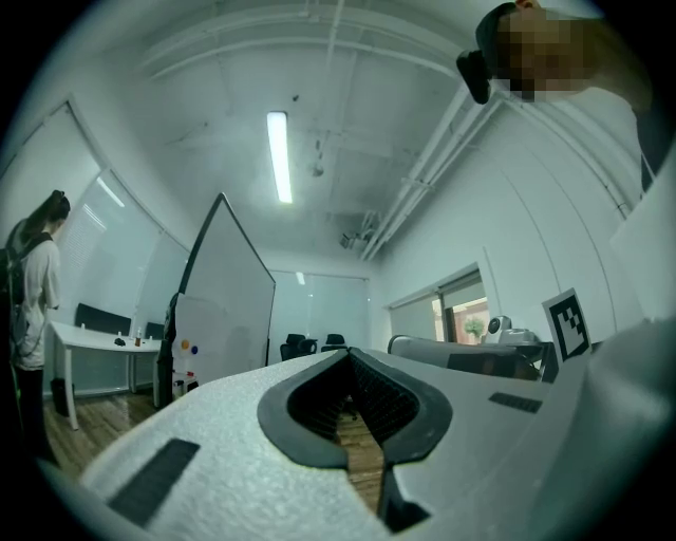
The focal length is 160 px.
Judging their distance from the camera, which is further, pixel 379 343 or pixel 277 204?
pixel 277 204

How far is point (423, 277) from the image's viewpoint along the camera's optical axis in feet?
6.600

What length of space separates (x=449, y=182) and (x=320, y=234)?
259.7cm

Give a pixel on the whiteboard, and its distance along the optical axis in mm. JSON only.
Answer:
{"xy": [227, 306], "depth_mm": 672}

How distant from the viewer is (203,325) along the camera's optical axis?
469 mm

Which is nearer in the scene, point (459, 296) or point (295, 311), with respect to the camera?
point (459, 296)

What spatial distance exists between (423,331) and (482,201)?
1774 mm

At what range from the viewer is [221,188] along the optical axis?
2551mm

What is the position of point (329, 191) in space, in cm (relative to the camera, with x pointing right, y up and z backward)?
(-22.8, 144.7, -274.5)

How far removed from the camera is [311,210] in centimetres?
324.1

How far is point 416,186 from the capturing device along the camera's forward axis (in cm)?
170.7

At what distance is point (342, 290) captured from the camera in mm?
3090

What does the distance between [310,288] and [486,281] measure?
8.690 ft

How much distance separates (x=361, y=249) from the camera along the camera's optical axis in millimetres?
3425

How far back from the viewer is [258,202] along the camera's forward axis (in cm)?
302.3

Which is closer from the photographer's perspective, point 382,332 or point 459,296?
point 459,296

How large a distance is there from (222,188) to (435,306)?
424.8 cm

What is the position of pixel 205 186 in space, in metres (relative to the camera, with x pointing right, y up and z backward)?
(-2.620, 1.624, -2.313)
